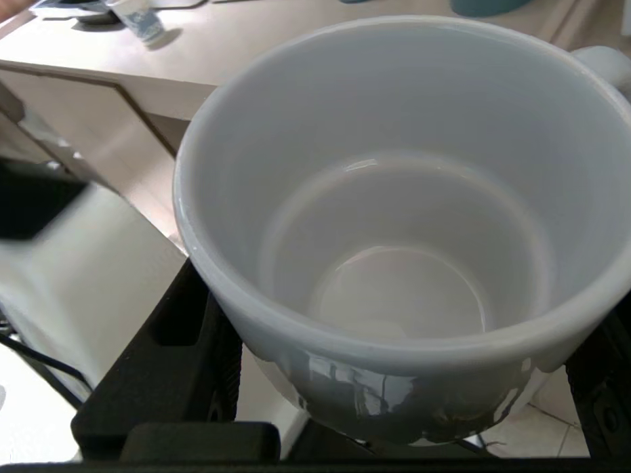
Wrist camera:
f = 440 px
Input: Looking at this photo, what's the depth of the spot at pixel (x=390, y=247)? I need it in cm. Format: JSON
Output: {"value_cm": 13.8}
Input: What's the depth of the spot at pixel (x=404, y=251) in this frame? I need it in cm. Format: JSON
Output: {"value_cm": 13.7}
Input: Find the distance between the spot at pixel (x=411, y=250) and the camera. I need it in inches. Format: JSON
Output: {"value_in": 5.4}
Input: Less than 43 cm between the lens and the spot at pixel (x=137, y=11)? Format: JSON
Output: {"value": false}
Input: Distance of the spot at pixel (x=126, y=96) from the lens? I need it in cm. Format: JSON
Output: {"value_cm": 90.5}
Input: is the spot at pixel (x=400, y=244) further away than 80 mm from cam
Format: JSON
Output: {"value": true}
